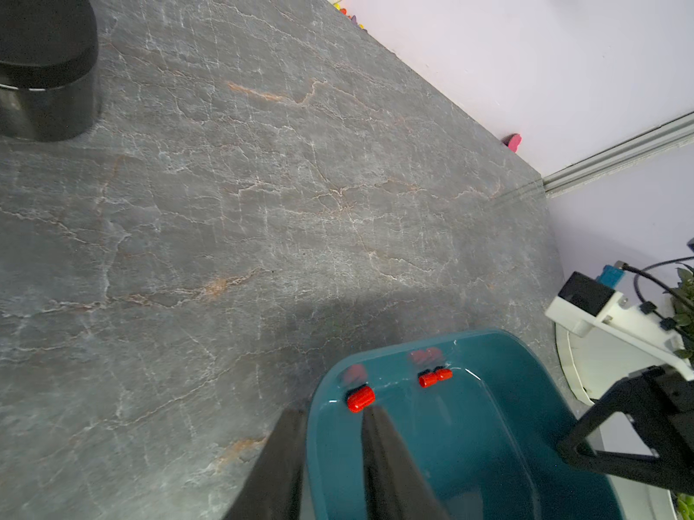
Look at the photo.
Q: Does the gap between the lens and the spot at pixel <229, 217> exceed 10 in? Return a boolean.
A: false
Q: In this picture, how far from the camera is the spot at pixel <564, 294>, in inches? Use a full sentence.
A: From the viewpoint of this photo, the spot at pixel <564, 294> is 10.0 in away.
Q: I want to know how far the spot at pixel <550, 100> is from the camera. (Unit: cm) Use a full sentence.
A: Seen from the camera, the spot at pixel <550, 100> lies at a depth of 55.1 cm.
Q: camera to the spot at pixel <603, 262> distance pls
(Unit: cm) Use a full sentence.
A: The spot at pixel <603, 262> appears at a camera distance of 64.6 cm.
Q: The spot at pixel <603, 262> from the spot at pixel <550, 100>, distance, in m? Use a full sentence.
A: Between the spot at pixel <603, 262> and the spot at pixel <550, 100>, the distance is 0.336 m.
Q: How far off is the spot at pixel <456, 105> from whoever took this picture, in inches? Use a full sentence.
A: The depth of the spot at pixel <456, 105> is 21.5 in.
